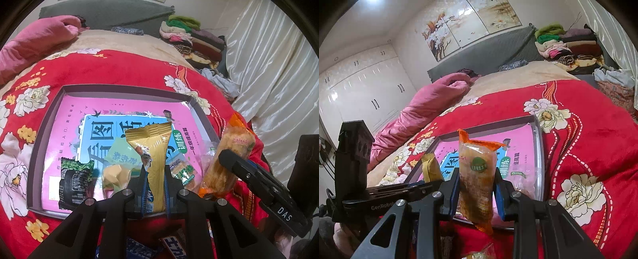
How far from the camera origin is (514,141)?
247mm

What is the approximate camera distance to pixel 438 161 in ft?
1.05

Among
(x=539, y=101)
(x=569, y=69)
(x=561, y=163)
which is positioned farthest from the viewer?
(x=569, y=69)

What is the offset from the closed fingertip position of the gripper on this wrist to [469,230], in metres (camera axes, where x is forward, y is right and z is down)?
(0.002, -0.011, 0.086)

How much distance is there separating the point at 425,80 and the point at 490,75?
66.68 inches

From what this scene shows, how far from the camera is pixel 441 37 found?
172.6 cm

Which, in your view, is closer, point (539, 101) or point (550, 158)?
point (550, 158)

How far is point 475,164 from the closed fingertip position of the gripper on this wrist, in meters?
0.04

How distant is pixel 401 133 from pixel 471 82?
1180 mm

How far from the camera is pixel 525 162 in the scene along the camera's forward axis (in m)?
0.19

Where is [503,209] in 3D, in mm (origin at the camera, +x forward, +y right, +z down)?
(69, 17, 46)

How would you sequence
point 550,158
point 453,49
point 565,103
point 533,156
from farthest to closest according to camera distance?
point 453,49, point 565,103, point 533,156, point 550,158

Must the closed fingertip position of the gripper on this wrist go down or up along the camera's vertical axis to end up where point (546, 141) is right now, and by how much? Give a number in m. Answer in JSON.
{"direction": "up", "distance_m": 0.032}

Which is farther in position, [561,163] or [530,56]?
[530,56]

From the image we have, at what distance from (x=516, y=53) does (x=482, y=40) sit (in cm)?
64.0

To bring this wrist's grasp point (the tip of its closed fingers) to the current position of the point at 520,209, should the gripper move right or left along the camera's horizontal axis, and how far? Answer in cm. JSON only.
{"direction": "right", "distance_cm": 2.6}

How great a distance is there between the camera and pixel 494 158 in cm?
8.7

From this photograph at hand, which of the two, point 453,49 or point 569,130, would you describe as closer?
point 569,130

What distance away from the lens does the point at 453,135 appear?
366 mm

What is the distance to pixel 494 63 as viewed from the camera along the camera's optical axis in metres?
1.68

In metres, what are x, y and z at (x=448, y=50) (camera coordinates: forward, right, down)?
(1.897, -0.565, -1.746)

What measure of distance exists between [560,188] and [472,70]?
1988 millimetres

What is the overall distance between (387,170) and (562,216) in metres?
0.69

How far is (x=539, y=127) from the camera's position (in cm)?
20.5

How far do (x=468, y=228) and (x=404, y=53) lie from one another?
3.47 metres

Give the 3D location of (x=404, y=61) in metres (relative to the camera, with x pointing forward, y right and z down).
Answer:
(2.202, -1.808, -1.959)

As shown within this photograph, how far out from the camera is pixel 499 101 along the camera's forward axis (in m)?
0.48
